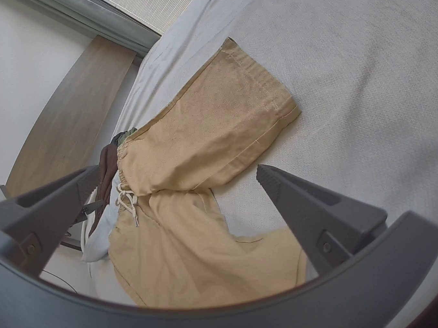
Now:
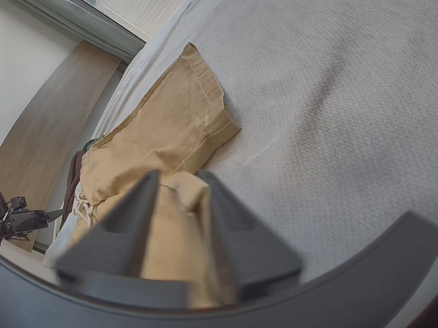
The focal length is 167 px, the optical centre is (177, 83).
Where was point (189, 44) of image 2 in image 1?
[229, 39]
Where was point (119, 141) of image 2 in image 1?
[158, 132]
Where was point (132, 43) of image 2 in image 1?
[145, 35]
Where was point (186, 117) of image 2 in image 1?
[243, 105]
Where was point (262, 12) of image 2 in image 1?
[303, 13]
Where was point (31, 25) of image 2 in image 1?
[44, 23]
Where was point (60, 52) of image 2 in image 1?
[75, 48]
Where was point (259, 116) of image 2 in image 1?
[316, 101]
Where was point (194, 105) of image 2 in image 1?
[250, 94]
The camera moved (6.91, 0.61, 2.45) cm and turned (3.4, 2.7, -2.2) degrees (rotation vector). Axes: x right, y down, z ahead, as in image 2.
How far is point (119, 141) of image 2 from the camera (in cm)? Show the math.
Same point in image 1: (158, 132)
Lens distortion: too large to triangulate
Estimated depth ~ 39.4 cm
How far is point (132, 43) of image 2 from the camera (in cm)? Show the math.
Same point in image 1: (145, 35)
Lens distortion: small
With the camera's turn undone = (145, 35) rotated by (-3.4, -2.7, 2.2) degrees = (139, 44)
Disparity in x = 139 - 132 = 7 px, too small to triangulate
Estimated depth ~ 130.4 cm
